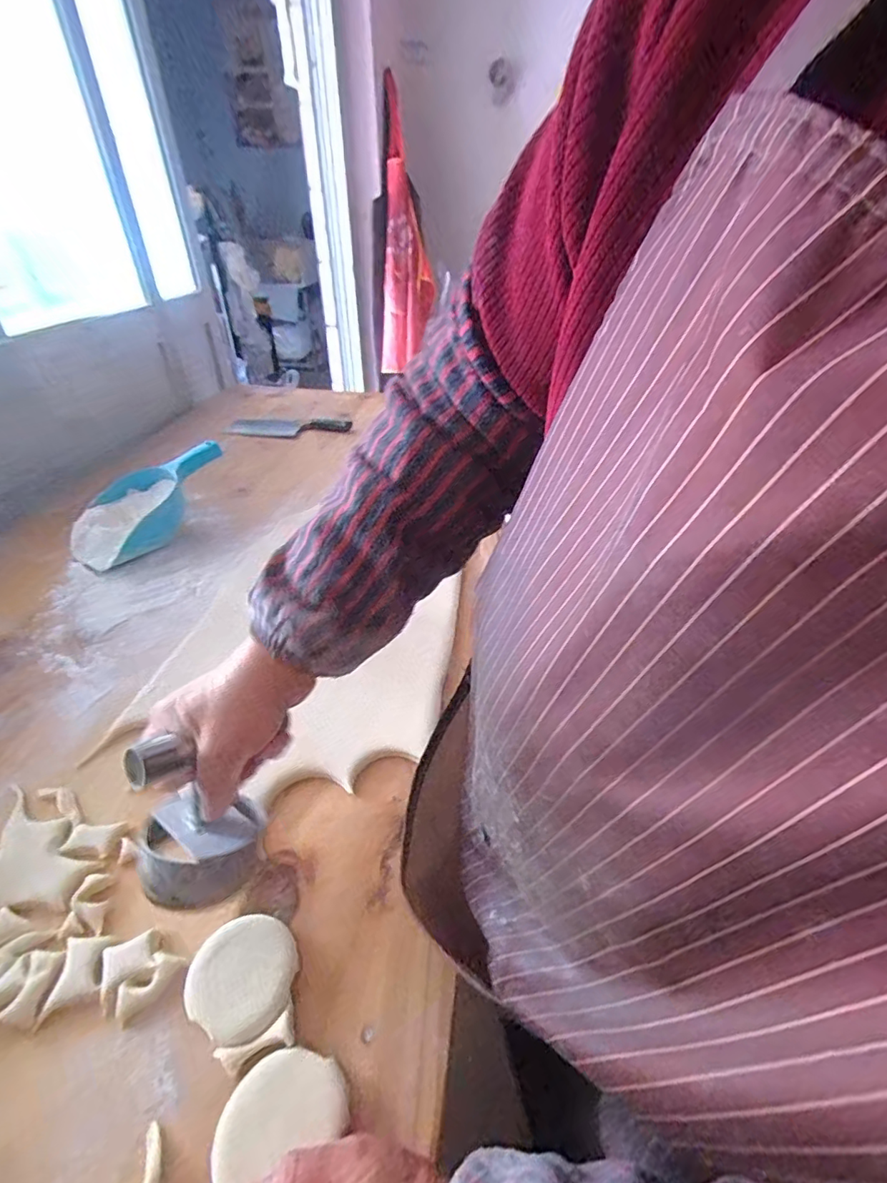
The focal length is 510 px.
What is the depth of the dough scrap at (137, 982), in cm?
36.1
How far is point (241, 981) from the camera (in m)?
0.36
